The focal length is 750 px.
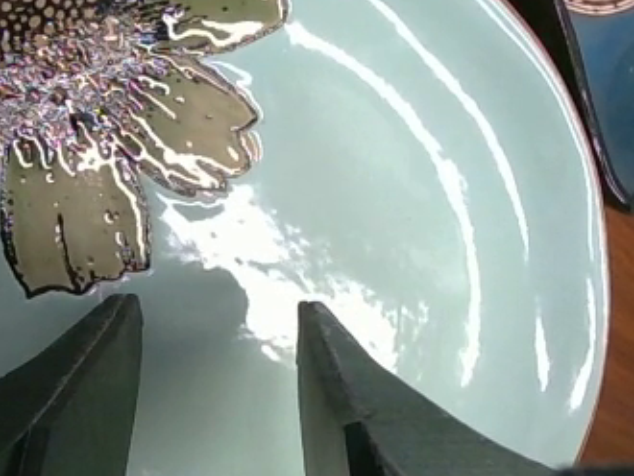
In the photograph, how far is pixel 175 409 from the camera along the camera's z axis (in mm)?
157

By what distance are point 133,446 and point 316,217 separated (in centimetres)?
6.2

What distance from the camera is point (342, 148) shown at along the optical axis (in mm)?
169

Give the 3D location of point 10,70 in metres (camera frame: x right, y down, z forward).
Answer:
(-0.056, -0.031, 0.131)

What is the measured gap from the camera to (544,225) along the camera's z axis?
0.187 m

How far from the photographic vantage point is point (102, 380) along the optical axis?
10.8 cm

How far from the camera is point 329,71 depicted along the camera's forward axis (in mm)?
164

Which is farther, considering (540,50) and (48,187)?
(540,50)

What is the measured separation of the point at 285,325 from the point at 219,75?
0.056 metres

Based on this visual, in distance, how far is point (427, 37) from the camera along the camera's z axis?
6.59 inches

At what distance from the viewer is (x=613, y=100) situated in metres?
0.224

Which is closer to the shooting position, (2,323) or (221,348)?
(2,323)

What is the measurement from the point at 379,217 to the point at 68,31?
8.1 centimetres

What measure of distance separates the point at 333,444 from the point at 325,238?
8.7 cm

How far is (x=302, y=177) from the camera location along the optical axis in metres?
0.166

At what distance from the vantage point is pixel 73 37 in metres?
0.135

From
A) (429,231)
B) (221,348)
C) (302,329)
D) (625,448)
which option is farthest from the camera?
(625,448)

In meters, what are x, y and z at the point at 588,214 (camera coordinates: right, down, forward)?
(0.066, -0.006, 0.187)

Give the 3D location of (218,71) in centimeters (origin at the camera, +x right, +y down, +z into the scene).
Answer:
(-2.1, -3.4, 15.3)

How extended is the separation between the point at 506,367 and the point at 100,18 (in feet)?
0.412

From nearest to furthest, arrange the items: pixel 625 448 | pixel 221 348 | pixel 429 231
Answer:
pixel 221 348
pixel 429 231
pixel 625 448

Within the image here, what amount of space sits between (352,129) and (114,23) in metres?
0.058
